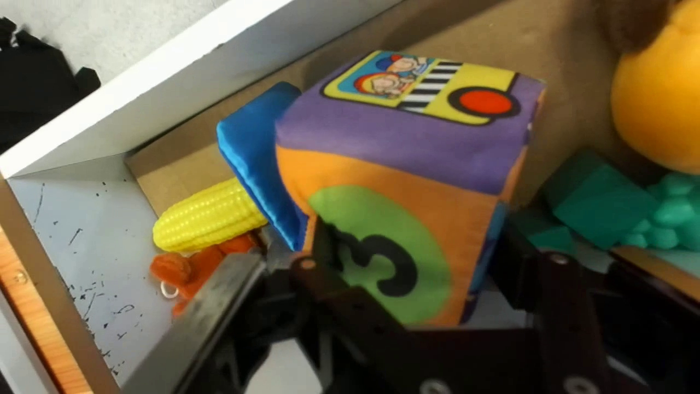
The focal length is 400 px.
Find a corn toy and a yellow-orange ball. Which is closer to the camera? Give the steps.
Corn toy: pixel (211, 216), depth ≈ 22.4 cm
Yellow-orange ball: pixel (661, 93), depth ≈ 13.3 cm
Comparison: 13.3 < 22.4
Answer: yellow-orange ball
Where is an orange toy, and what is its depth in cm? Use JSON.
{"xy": [202, 267], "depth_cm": 23.6}
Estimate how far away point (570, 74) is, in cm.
18.1
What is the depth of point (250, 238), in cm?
24.5
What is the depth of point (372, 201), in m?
0.130
